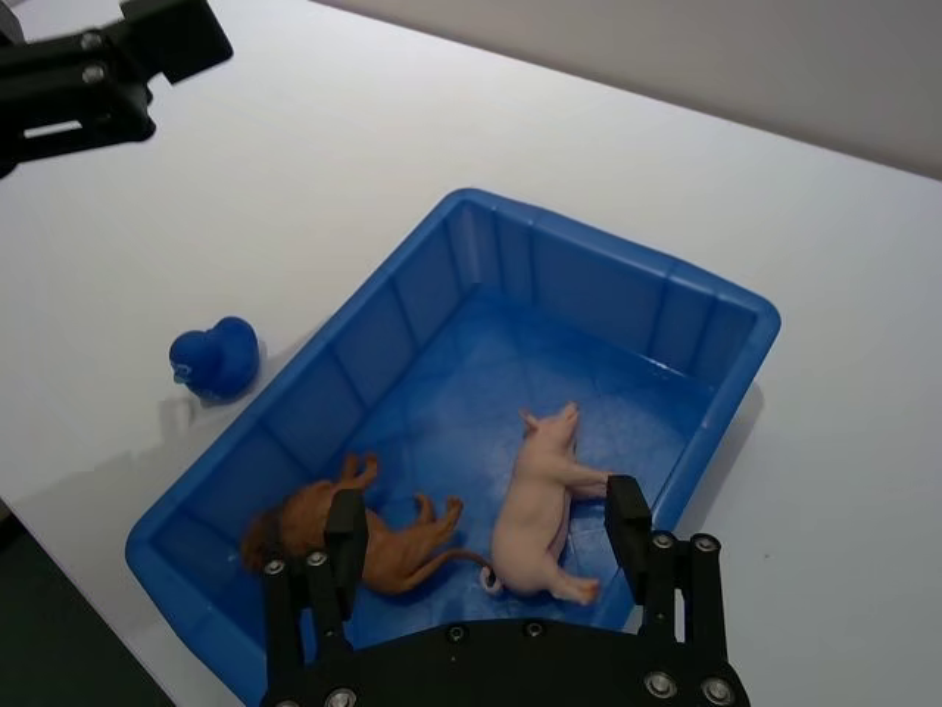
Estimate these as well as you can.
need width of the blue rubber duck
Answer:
1.9 inches
